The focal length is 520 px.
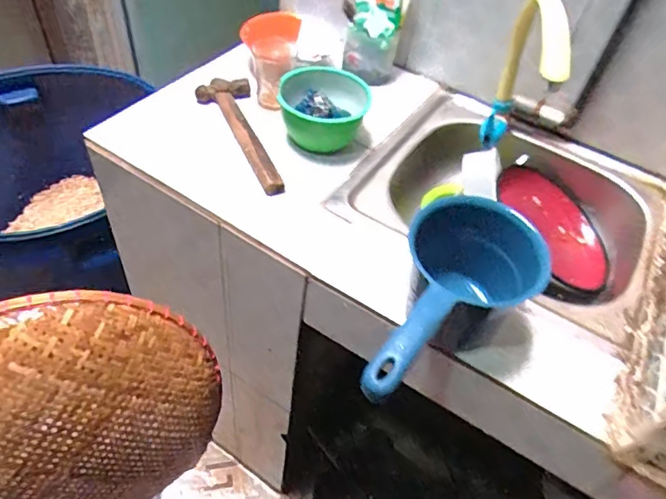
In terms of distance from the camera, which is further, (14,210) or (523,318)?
(14,210)

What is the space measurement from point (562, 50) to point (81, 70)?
1.149 metres

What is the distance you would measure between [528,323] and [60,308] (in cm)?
49.8

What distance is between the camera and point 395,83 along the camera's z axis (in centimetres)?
94.5

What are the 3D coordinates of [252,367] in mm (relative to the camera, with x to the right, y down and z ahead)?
(-150, 218, 963)

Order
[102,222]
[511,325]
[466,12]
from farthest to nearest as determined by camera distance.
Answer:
[102,222] → [466,12] → [511,325]

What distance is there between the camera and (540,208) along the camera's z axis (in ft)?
2.825

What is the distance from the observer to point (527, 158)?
34.03 inches

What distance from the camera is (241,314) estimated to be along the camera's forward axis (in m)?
0.913

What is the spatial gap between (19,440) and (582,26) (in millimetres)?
859

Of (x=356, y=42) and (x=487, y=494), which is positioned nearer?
(x=356, y=42)

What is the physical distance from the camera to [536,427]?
0.602m

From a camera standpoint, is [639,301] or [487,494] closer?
[639,301]

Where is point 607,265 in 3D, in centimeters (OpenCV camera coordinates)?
(43.1, 2.6, 81.8)

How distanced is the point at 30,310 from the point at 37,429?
120 millimetres

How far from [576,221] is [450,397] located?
15.57 inches

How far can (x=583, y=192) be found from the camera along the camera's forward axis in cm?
85.0

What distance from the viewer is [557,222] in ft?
2.803

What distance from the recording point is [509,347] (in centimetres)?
58.7

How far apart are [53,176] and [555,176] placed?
1.421 metres

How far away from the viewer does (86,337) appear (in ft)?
1.633

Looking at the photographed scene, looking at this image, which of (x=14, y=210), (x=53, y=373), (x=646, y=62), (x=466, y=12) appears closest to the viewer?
(x=53, y=373)

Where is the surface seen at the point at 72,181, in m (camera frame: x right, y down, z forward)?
(-0.782, -0.204, 1.564)
